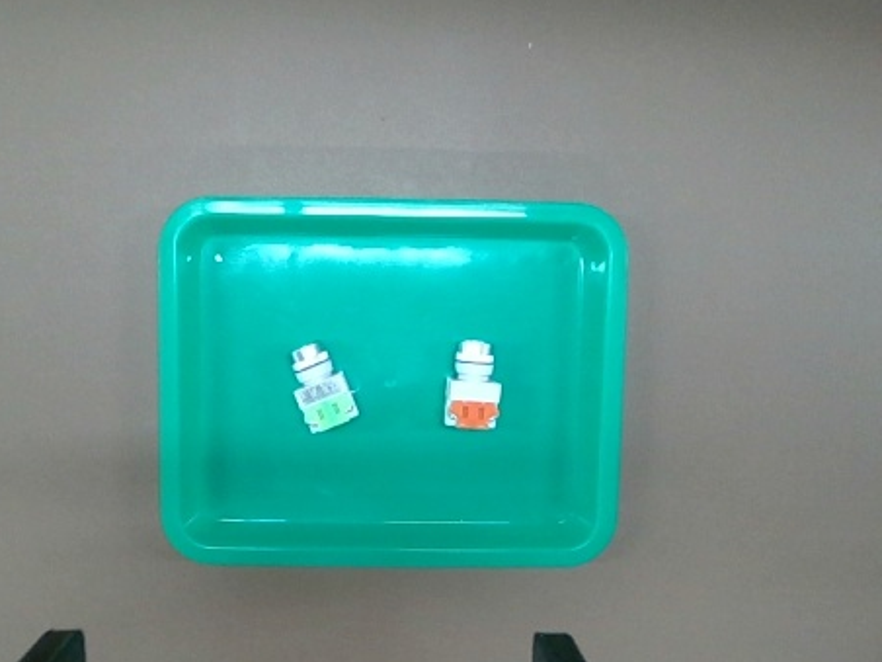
Q: How much farther forward along the gripper's axis is the tray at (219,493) than the fingertips?
A: 401 mm
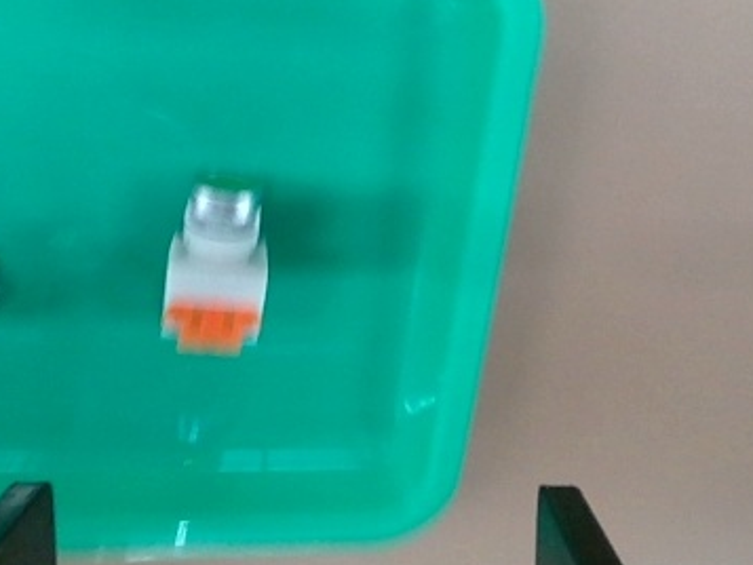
Q: How much farther forward along the gripper's axis is the orange-topped button than the fingertips?
A: 135 mm
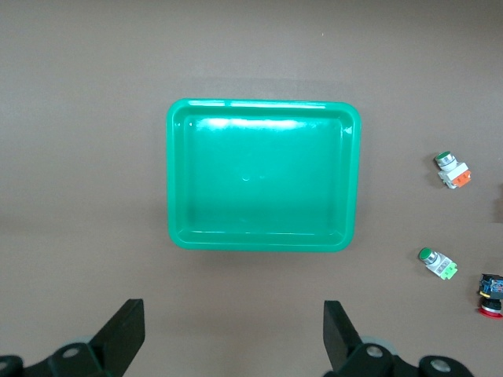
Q: How much farther forward along the gripper's axis is the green tray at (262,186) than the fingertips?
A: 397 mm
